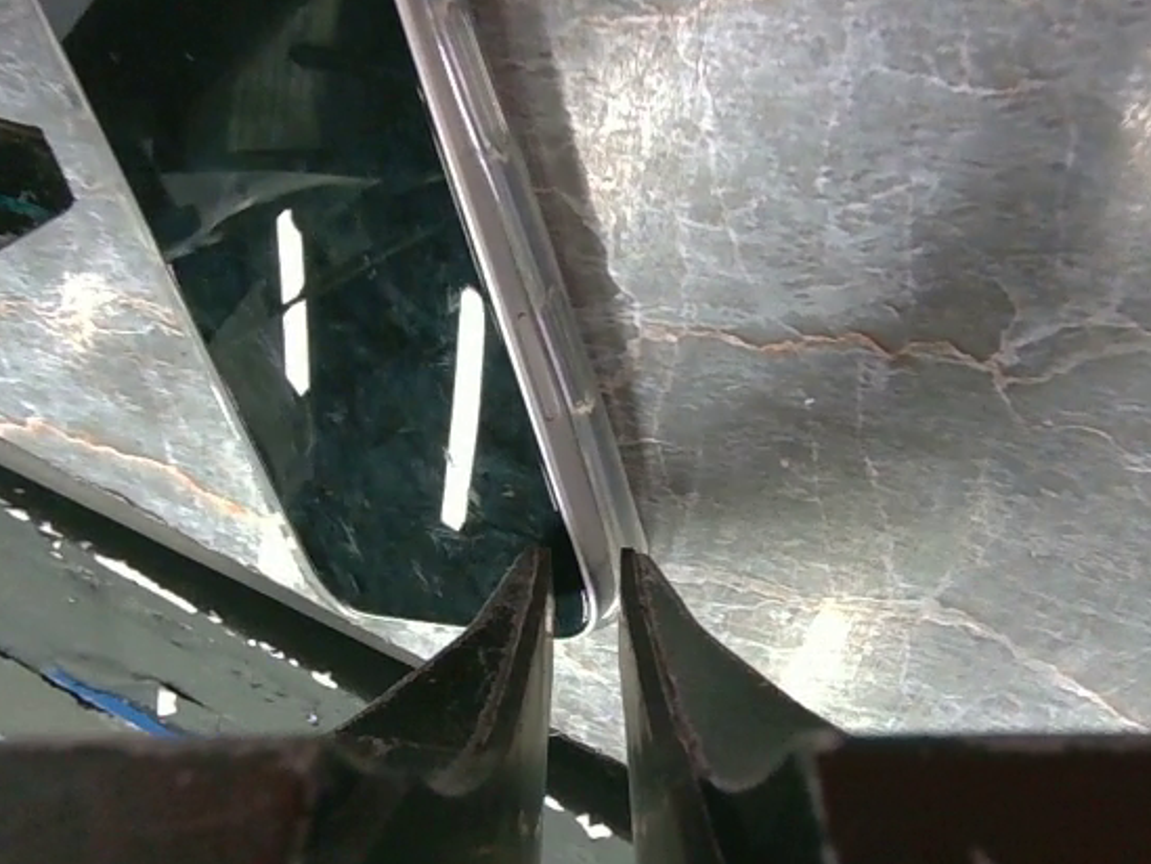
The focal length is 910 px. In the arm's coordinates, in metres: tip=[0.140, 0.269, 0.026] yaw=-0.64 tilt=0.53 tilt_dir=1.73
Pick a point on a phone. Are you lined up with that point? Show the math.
Phone: pixel (284, 76)
Where the gripper would land: (598, 553)
Offset right in the image ≈ -0.051 m
Offset up in the image ≈ 0.073 m
Image right, in the arm's axes = (cos(yaw), sin(yaw)) = (cos(-0.64), sin(-0.64)) = (0.802, -0.597)
Image up, in the arm's axes = (-sin(yaw), cos(yaw)) = (0.597, 0.802)
Move = offset right · image right + offset up · image up = -0.051 · (0.802, -0.597) + 0.073 · (0.597, 0.802) = (0.003, 0.089) m
Goal = tip + move = (0.140, 0.269) + (0.003, 0.089) = (0.143, 0.358) m
Distance to move = √(0.003² + 0.089²) = 0.089 m
Lined up (within 0.02 m)? 0.089 ≥ 0.02, so no
